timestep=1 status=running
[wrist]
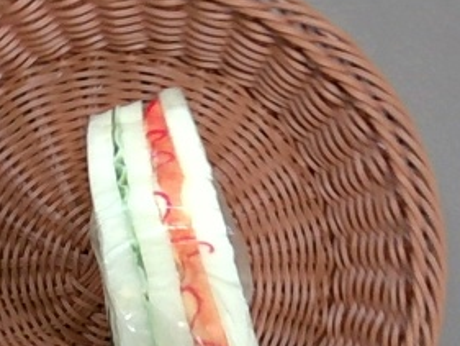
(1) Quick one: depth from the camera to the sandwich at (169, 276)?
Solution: About 229 mm.
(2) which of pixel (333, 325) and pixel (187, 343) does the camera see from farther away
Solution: Pixel (333, 325).
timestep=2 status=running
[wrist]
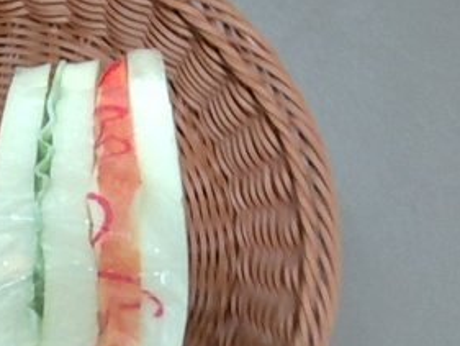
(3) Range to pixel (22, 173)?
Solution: About 150 mm.
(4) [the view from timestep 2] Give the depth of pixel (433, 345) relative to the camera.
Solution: About 348 mm.
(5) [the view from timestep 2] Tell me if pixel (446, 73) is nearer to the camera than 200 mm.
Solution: No.
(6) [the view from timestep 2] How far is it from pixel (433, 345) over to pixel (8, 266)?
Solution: About 272 mm.
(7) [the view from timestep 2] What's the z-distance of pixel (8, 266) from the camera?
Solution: About 136 mm.
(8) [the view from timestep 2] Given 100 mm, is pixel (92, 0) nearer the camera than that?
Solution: No.
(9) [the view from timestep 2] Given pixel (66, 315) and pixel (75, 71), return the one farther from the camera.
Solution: Pixel (75, 71).
